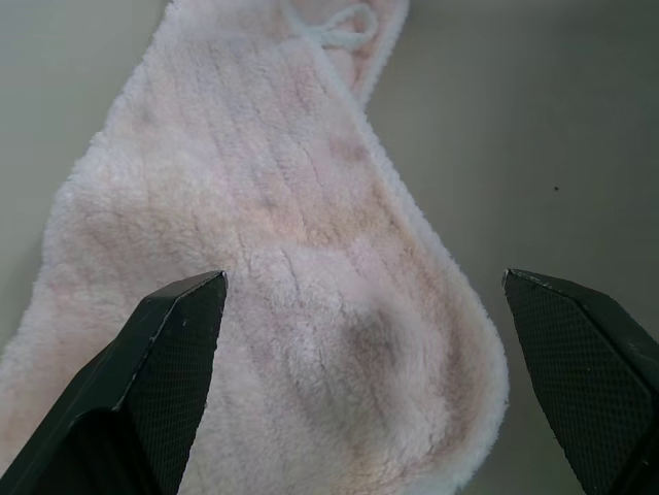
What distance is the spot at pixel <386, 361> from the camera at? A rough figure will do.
Along the camera's viewing axis, the spot at pixel <386, 361> is 12 centimetres out.
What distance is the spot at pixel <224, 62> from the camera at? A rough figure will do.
Along the camera's viewing axis, the spot at pixel <224, 62> is 20 centimetres out.
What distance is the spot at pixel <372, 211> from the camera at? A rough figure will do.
Along the camera's viewing axis, the spot at pixel <372, 211> is 16 centimetres out.
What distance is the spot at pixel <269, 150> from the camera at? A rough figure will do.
Along the camera's viewing axis, the spot at pixel <269, 150> is 17 centimetres out.
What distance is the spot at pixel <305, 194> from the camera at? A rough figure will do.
Along the camera's viewing axis, the spot at pixel <305, 194> is 16 centimetres out.
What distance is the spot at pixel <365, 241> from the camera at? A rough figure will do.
Along the camera's viewing axis, the spot at pixel <365, 241> is 15 centimetres out.
